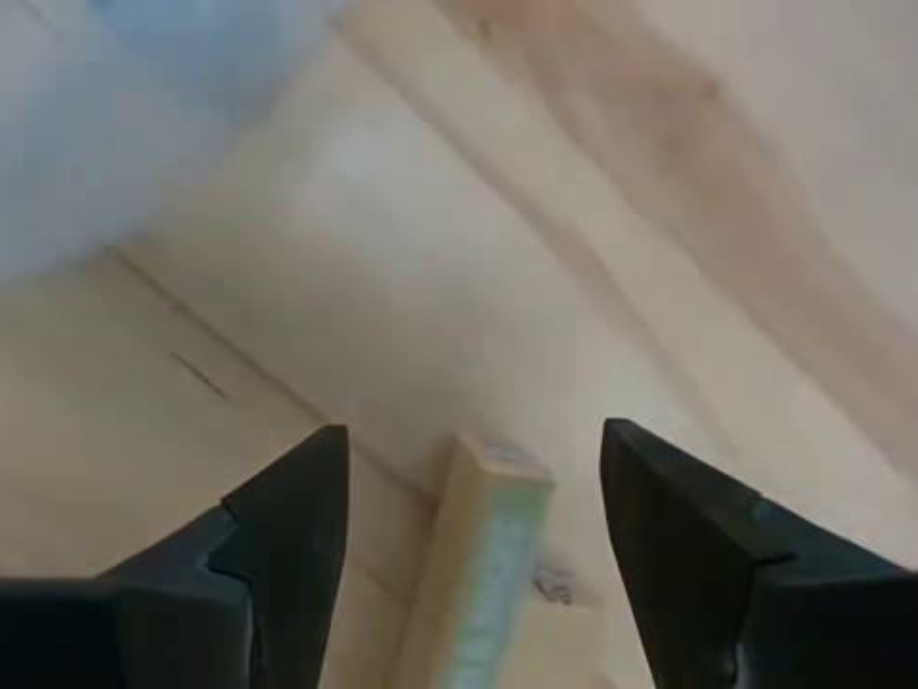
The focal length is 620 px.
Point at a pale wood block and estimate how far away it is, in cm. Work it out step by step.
Pixel: (486, 555)
Edge pixels: (427, 559), (525, 585)
Apparent span = √((525 - 427)² + (585 - 559)²) = 101 px
True span ≈ 2.1 cm
Depth = focal length × true span / apparent span = 620 × 2.1 / 101 = 12.9 cm
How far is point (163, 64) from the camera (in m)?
0.116
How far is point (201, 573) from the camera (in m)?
0.061
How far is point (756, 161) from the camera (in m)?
0.134
